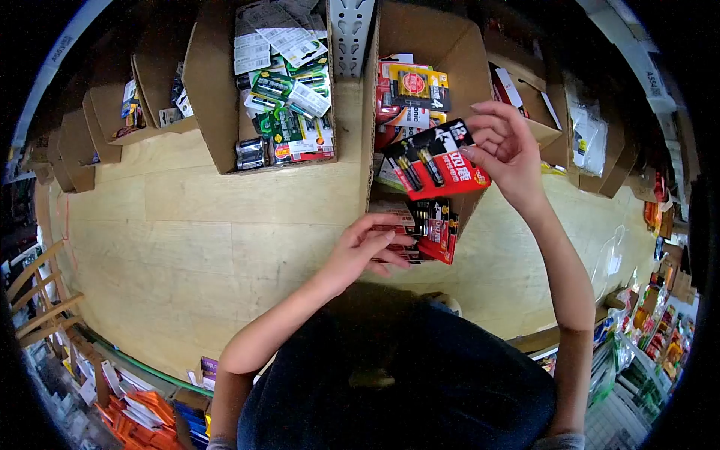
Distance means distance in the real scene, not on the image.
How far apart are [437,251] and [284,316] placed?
27.3cm

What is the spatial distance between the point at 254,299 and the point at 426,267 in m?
0.390

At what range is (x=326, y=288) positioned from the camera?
0.249 metres

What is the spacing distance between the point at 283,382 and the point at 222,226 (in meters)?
0.412

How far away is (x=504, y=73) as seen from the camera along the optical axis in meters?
0.294

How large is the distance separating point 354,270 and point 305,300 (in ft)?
0.215

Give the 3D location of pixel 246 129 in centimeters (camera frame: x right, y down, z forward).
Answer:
(-22.1, -21.3, 40.0)

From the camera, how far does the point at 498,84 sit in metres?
0.318

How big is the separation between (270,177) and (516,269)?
2.196ft

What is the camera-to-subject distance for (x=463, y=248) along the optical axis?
0.481 m

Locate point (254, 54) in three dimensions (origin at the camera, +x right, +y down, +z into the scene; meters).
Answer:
(-0.193, -0.346, 0.314)

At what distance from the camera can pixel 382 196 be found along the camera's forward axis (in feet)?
1.444

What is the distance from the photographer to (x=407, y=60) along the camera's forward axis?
1.106 ft

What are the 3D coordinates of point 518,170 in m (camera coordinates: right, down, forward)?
(0.153, -0.059, 0.170)

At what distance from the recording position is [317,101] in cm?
36.1

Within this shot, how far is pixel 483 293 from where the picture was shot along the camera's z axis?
53.5 centimetres

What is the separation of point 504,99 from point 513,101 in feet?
0.098

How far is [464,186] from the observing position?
0.240m
